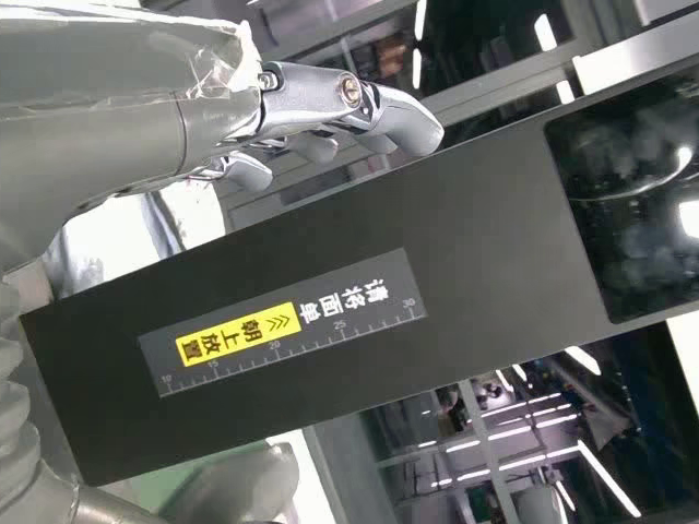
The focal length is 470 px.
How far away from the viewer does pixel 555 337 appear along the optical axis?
11.95 inches

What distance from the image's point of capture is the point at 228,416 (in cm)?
33.9

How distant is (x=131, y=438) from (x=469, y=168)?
1.038ft

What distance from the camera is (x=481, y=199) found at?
0.301 m

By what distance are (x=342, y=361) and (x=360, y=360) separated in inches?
0.51

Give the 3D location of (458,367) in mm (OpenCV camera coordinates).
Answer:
(71, 70, 313)

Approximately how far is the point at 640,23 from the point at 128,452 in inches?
100.00

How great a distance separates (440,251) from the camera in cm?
30.8

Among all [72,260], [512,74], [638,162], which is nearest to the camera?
[638,162]

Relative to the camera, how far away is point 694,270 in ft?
0.949

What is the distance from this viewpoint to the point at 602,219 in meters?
0.294

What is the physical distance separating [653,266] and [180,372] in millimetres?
324

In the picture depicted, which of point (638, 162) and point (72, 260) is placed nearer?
point (638, 162)

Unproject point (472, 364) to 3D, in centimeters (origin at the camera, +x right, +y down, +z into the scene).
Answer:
(8.0, 6.7, 31.2)

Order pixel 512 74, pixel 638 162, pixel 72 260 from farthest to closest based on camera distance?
pixel 512 74 → pixel 72 260 → pixel 638 162

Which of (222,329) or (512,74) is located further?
(512,74)

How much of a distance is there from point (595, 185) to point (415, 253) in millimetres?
116

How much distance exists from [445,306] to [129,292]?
0.752 ft

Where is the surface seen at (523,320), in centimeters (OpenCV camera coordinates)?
(11.1, 3.7, 30.5)

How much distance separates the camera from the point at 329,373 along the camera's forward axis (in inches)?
12.84

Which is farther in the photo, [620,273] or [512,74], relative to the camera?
[512,74]

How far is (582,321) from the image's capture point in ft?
0.984

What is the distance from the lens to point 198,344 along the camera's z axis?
1.108 ft
